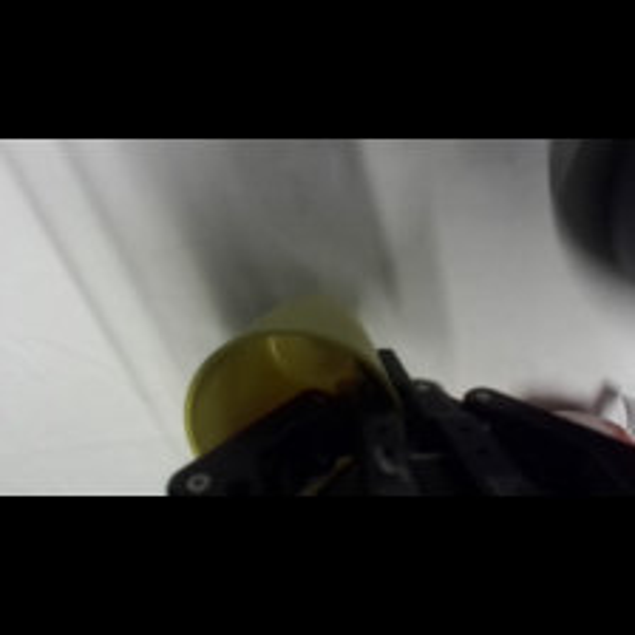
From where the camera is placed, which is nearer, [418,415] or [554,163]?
[418,415]

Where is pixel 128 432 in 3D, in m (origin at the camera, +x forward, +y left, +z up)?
(0.227, 0.126, -0.074)

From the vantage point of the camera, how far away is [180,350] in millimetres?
207

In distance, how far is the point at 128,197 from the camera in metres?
0.175

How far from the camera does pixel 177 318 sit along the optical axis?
0.656 feet

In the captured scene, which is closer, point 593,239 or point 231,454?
point 231,454

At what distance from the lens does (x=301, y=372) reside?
0.192 metres

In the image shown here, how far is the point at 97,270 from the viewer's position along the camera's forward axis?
18.8 centimetres

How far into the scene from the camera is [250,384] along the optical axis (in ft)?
0.546

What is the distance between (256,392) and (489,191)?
159 mm

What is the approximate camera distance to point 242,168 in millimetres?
172

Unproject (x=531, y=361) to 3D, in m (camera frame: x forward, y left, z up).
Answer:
(0.220, -0.136, -0.025)

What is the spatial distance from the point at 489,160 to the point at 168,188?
16.4 centimetres

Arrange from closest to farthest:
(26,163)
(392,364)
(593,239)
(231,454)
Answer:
1. (231,454)
2. (392,364)
3. (26,163)
4. (593,239)

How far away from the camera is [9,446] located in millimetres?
228

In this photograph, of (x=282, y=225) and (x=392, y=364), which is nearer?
(x=392, y=364)

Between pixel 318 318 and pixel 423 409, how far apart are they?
53 millimetres

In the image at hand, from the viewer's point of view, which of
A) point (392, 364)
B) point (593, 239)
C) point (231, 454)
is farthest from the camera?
point (593, 239)

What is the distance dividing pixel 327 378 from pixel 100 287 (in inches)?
5.37

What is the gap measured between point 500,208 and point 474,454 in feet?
0.496

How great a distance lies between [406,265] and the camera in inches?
7.61

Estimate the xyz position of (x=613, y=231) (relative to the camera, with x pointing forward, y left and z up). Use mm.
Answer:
(188, -162, 50)

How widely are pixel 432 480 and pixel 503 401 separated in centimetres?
4.4
